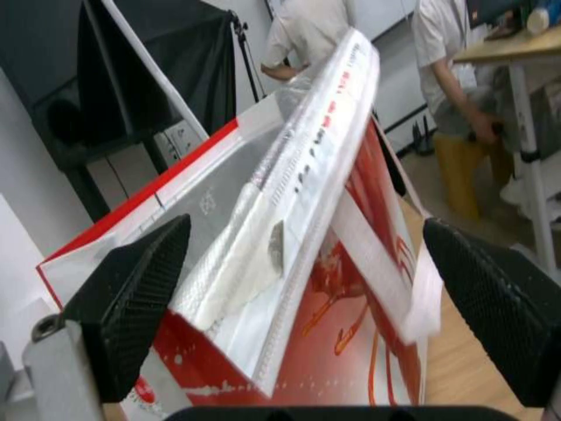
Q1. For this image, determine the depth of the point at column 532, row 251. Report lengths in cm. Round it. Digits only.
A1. 123

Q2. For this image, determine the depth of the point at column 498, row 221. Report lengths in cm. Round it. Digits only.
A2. 148

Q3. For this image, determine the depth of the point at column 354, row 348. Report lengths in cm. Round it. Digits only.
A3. 18

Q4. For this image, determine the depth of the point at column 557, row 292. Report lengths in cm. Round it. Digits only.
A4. 7

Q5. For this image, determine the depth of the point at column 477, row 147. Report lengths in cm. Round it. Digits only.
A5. 148

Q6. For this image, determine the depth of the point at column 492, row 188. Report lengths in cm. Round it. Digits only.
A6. 169

